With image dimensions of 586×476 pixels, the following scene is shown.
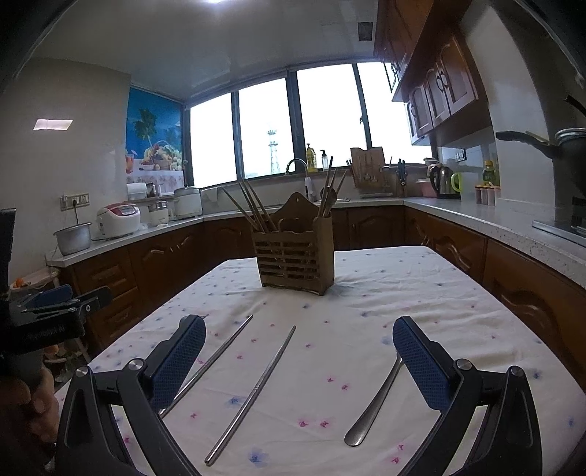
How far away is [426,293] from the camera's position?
0.997 ft

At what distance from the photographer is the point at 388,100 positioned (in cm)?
149.7

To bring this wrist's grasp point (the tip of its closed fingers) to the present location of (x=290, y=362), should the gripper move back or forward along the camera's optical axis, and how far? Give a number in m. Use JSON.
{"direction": "forward", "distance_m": 0.087}

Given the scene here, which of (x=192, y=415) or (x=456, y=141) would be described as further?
(x=456, y=141)

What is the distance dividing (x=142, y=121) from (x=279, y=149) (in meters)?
1.311

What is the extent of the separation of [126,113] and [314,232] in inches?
73.99

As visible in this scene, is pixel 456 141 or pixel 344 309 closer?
pixel 344 309

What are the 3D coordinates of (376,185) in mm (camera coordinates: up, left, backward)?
(464, -566, -1476)

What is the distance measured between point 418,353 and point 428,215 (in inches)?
31.87

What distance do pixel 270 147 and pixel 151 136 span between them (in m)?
1.132

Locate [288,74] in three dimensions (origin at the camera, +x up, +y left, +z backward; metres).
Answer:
(1.625, 0.071, -1.597)

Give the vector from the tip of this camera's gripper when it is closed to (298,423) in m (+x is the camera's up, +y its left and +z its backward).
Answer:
(-0.099, 0.000, -0.010)

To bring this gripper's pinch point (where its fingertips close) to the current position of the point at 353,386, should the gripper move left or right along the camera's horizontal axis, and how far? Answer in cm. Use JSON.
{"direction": "right", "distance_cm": 5.0}

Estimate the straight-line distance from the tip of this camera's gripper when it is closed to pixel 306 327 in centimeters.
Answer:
16.0

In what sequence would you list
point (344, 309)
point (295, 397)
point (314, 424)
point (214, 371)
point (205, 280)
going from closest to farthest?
point (314, 424) → point (295, 397) → point (214, 371) → point (344, 309) → point (205, 280)

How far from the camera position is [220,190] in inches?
74.97

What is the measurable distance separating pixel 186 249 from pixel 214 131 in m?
1.303

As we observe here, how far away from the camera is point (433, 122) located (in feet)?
3.130

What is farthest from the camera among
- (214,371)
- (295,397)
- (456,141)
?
(456,141)

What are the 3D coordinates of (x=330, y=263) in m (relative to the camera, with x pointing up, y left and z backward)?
(-0.022, -0.060, -0.388)

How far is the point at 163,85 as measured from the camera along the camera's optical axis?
4.563ft

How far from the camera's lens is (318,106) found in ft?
5.446

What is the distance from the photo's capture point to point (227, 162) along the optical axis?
196.7 centimetres

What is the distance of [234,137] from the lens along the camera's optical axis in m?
1.876

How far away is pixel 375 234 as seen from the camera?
3.958 feet

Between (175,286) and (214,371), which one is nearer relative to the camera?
(214,371)

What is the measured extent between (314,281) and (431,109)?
1261 mm
